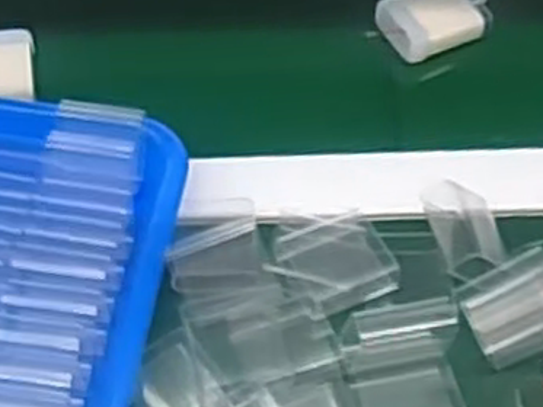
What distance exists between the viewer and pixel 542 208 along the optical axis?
0.521 metres

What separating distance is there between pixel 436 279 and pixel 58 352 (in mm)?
182

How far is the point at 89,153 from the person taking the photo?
0.496 metres

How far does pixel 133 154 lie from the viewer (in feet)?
1.638

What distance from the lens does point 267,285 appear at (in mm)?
484

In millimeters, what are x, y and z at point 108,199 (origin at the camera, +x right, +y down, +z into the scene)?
(-81, -2, 492)

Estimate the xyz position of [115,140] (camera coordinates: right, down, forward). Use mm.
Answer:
(-78, -31, 501)

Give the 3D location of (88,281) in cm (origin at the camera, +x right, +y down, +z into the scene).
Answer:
(-8.8, 3.7, 47.3)

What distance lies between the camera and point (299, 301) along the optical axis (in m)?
0.482

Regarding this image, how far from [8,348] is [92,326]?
0.132 ft

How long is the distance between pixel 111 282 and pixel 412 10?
23.9 centimetres

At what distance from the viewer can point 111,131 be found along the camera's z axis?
50.0cm

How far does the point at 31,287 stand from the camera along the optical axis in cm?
46.4

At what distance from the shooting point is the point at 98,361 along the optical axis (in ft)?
1.489

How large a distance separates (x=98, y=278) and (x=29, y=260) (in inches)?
1.32

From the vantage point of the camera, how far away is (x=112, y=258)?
0.481 m
